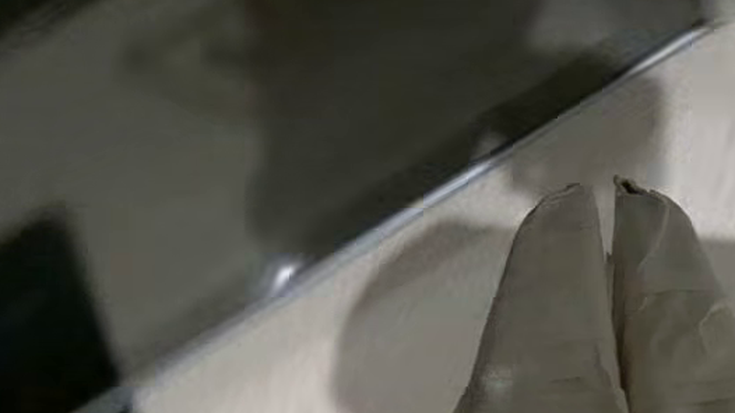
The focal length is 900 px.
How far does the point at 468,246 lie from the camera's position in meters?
0.406

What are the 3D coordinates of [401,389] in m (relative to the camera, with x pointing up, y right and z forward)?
(-0.084, 0.016, 0.408)

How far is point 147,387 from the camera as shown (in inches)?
18.03

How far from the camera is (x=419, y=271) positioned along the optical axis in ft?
1.356

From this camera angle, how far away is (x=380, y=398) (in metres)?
0.411

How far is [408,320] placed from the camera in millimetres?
412

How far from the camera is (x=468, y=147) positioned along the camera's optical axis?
0.374 m

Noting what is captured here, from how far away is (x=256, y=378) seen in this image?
0.437 m

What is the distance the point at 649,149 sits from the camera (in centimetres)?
38.2

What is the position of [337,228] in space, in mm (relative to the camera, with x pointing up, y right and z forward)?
(-10, -11, 394)

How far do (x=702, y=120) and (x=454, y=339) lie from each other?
0.146 m

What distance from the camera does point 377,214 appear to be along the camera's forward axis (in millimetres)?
399

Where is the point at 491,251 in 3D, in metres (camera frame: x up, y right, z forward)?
(-0.020, 0.056, 0.401)
